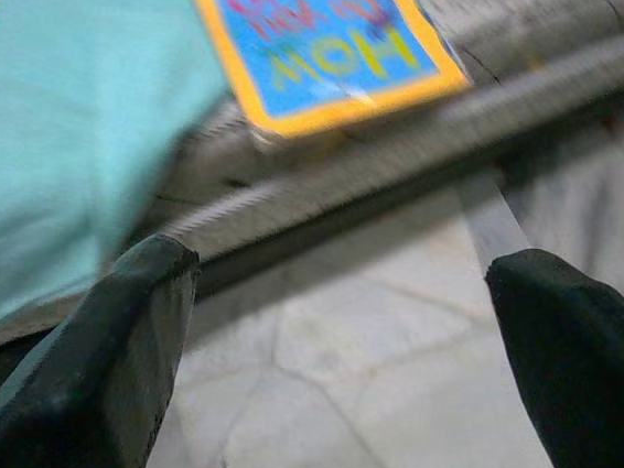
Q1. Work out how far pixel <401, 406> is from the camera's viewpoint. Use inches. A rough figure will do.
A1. 27in

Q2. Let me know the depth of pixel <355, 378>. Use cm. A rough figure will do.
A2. 68cm

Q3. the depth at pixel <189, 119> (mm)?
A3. 286mm

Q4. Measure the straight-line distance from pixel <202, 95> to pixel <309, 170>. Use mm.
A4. 110mm

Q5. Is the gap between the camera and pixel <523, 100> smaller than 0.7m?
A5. yes

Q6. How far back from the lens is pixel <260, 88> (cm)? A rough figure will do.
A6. 30cm

